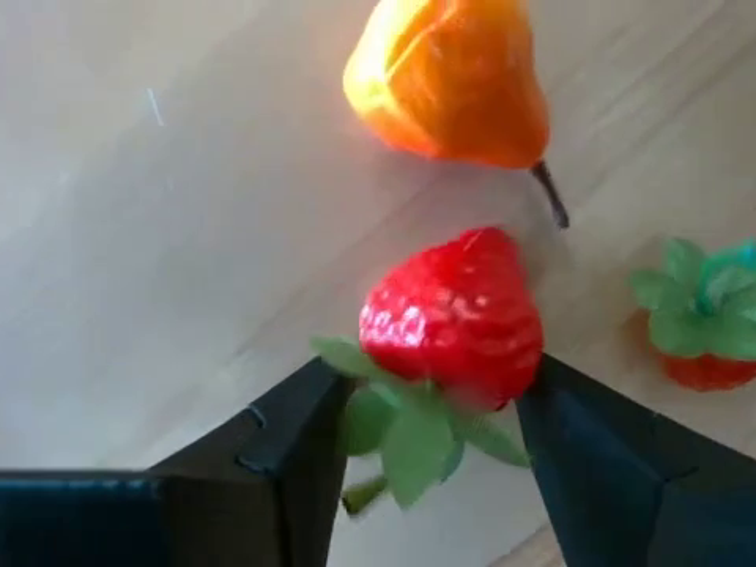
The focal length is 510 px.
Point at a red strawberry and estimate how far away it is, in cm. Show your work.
Location: (449, 315)
Endpoints: (420, 254), (488, 408)
Span in pixels = sqrt((488 - 420)^2 + (408 - 254)^2) = 168 px
True span ≈ 2.9 cm
Distance = focal length * true span / span in pixels = 510 * 2.9 / 168 = 8.8 cm
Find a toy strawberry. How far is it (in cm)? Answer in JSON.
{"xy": [718, 300], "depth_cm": 9.3}
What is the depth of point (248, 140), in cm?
10.1
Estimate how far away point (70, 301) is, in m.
0.105
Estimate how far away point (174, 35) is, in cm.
9.7
